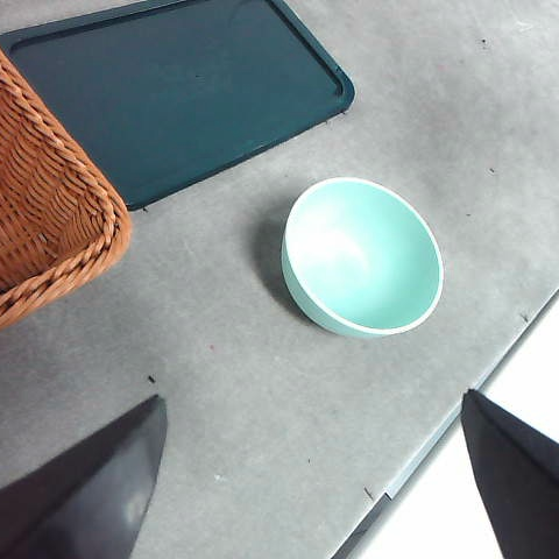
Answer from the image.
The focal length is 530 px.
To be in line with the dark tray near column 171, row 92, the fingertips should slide 4.6 in left.
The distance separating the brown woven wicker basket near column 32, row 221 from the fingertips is 11.1 in.
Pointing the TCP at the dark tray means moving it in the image up.
